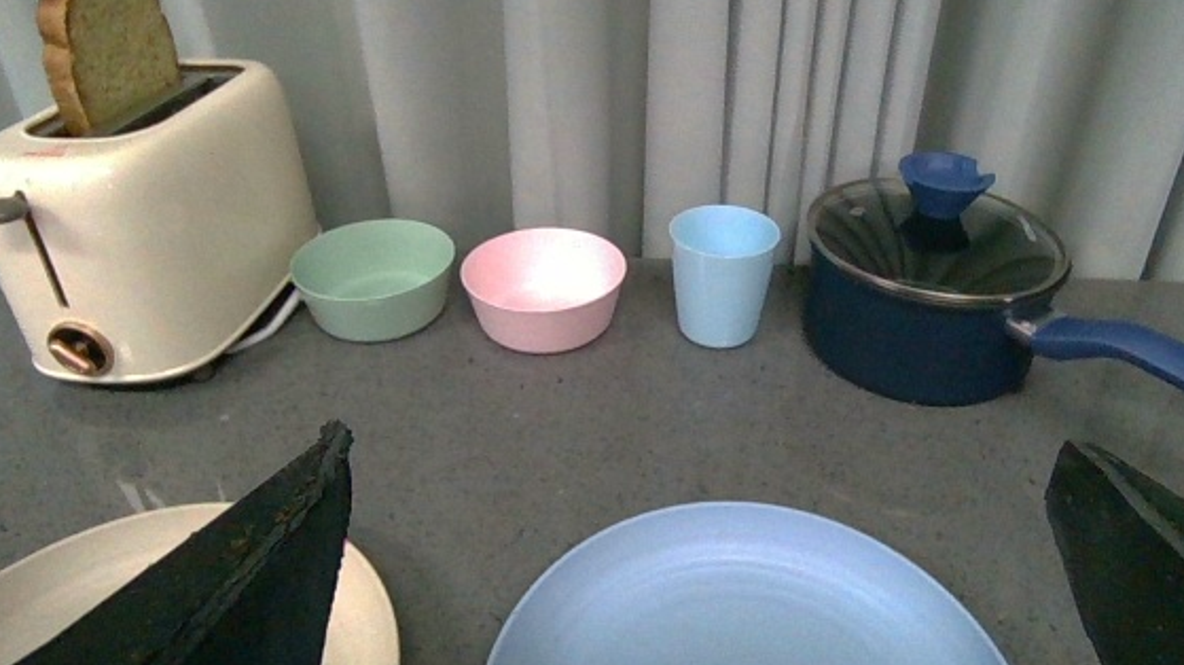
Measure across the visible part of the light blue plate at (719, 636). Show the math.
Real span ≈ 21.3 cm
Edge pixels: (498, 637), (988, 637)
Span in the image = 988 − 498 = 490 px
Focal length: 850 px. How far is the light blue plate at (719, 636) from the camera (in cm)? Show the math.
Depth = focal length × real span ÷ span in the image = 850 × 21.3 ÷ 490 = 36.9 cm
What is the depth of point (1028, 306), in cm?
50.4
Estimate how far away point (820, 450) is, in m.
0.507
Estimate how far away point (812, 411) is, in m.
0.536
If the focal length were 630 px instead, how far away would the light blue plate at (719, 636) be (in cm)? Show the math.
Depth = focal length × real span ÷ span in the image = 630 × 21.3 ÷ 490 = 27.4 cm
